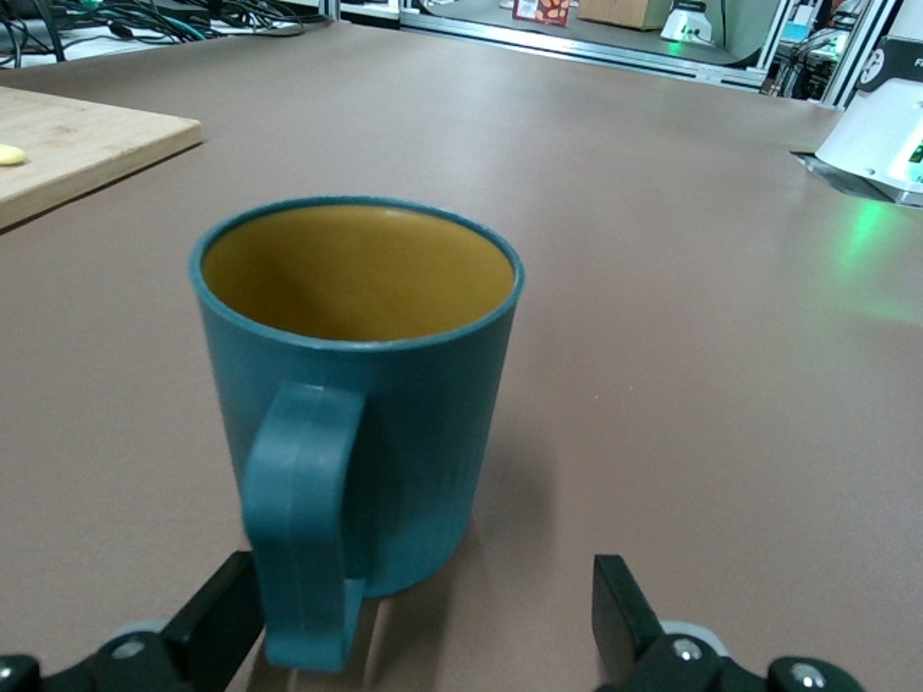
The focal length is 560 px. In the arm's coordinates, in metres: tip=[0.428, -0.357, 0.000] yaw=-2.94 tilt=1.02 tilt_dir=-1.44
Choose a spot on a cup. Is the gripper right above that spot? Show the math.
Cup: pixel (356, 313)
Spot straight below the gripper: (430, 563)
Gap right in the picture ≈ -0.029 m
Gap up in the picture ≈ 0.057 m
Picture right, in the arm's axes = (cos(yaw), sin(yaw)) = (cos(-2.94), sin(-2.94)) = (-0.980, -0.200)
Picture up, in the arm's axes = (-sin(yaw), cos(yaw)) = (0.200, -0.980)
Move = gap right * picture right + gap up * picture up = -0.029 * (-0.980, -0.200) + 0.057 * (0.200, -0.980) = (0.040, -0.050) m
Target = tip + move = (0.428, -0.357) + (0.040, -0.050) = (0.468, -0.407) m
Distance to move = sqrt(0.040^2 + (-0.050)^2) = 0.064 m
Lined up (within 0.02 m)? 0.064 >= 0.02, so no
